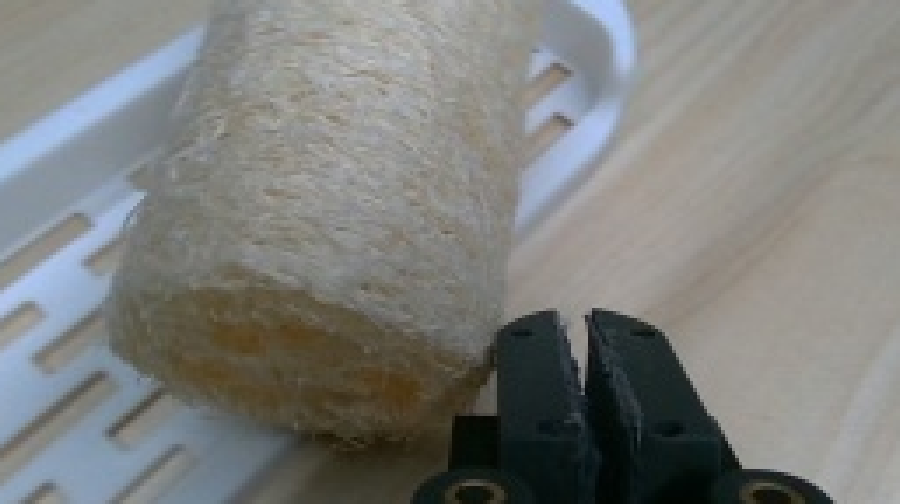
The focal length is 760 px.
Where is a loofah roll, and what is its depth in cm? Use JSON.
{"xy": [302, 302], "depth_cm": 8.8}
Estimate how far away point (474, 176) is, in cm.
10.6
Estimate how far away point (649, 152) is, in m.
0.16
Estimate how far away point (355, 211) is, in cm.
9.3
